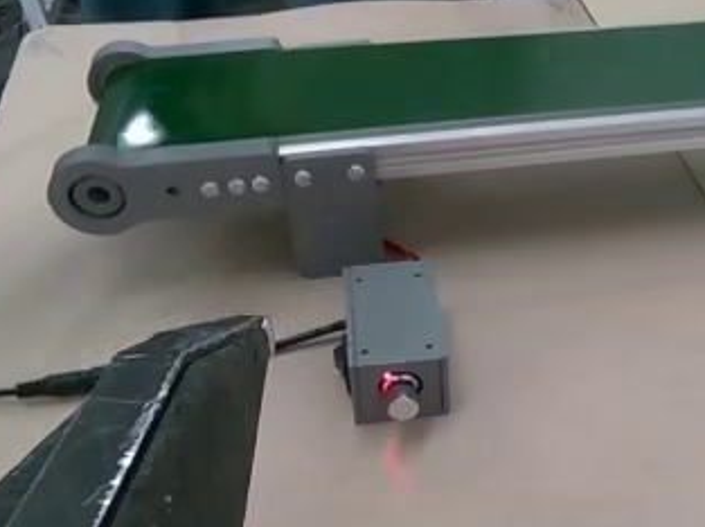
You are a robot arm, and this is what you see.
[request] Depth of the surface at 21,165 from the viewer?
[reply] Around 0.522 metres
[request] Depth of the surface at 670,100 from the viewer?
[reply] Around 0.405 metres
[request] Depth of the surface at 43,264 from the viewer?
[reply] Around 0.448 metres
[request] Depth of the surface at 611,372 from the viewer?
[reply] Around 0.365 metres
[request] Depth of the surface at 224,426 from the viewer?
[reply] Around 0.088 metres
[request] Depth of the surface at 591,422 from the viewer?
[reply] Around 0.346 metres
